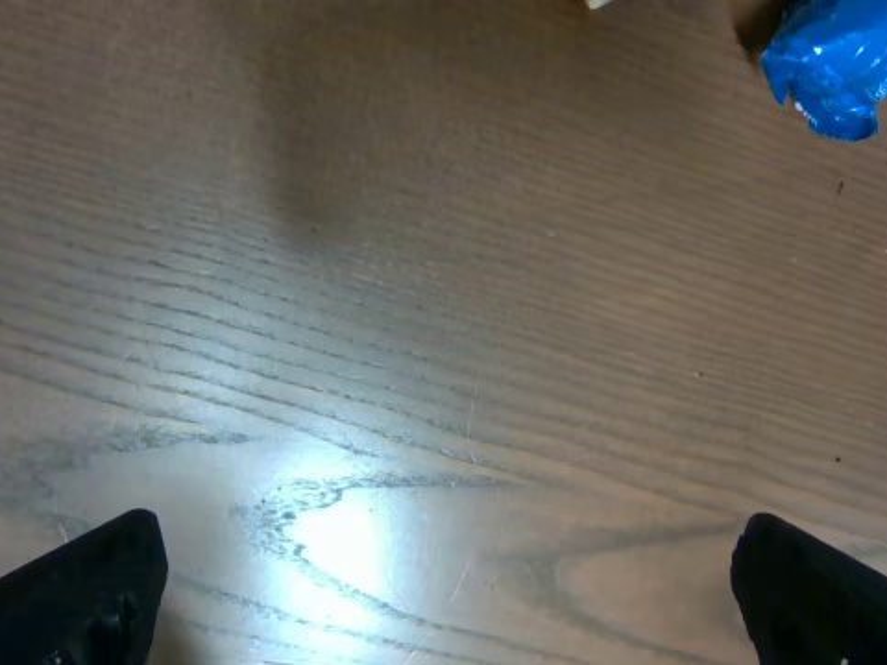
Input: How far left/right must the TCP travel to sit in line with the blue packet located at (x=850, y=67)? Measure in cm.
Output: 12.8 to the right
Input: How far forward along the gripper's axis does the blue packet located at (x=850, y=67) sit relative to the gripper's fingertips? Measure in cm. Number only.
Output: 13.5
Input: To aim straight at the blue packet located at (x=850, y=67), how far up or down in the gripper's own frame should the gripper travel? Measure in cm.
Output: 6.5 up
